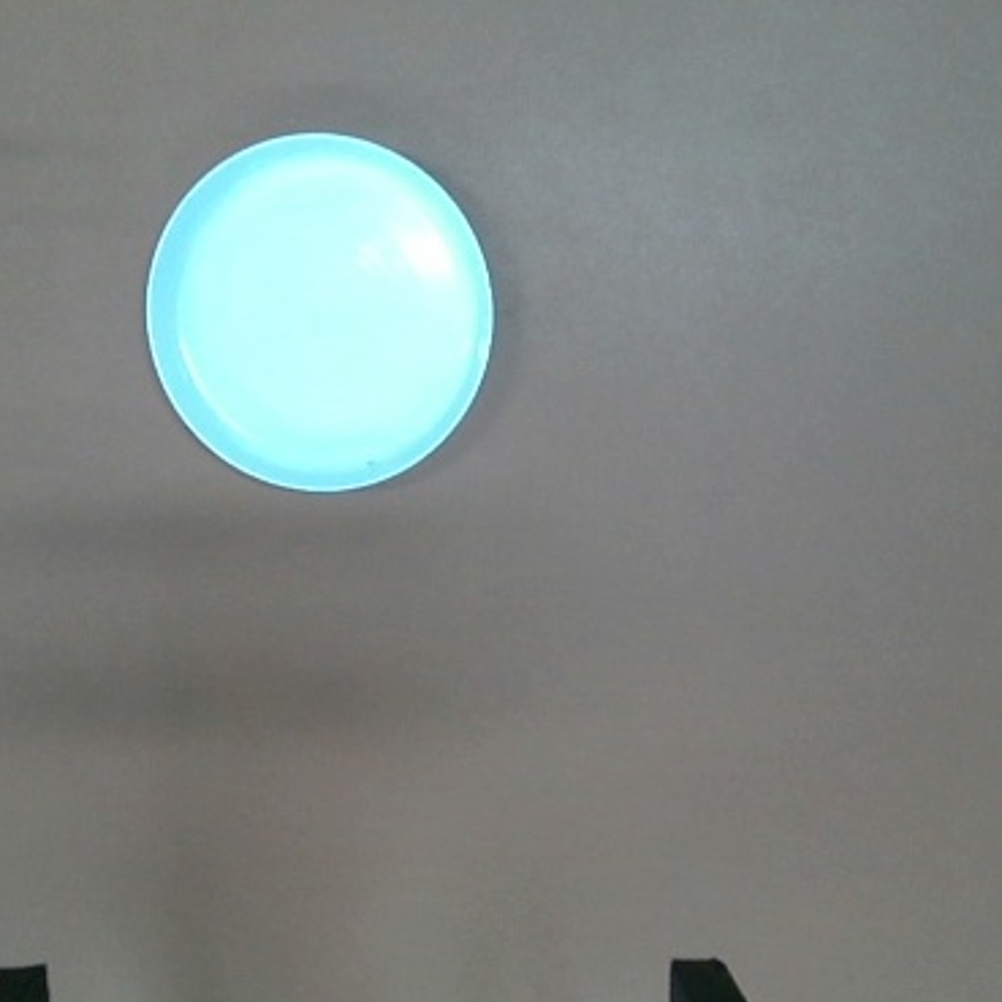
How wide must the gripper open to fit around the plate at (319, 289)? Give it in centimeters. About 18.3 centimeters across.
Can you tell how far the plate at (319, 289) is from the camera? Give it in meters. About 0.563 meters from the camera.
